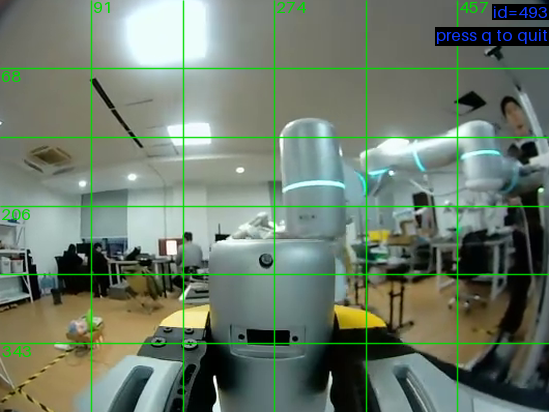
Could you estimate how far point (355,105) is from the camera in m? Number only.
2.47
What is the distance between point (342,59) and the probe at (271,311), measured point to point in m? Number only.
2.27
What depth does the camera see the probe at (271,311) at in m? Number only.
0.07
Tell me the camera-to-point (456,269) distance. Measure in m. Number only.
1.92
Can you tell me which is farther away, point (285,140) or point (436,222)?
point (436,222)
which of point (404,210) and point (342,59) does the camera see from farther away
point (404,210)
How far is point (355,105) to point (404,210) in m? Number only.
2.87
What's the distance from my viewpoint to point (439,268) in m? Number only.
2.48
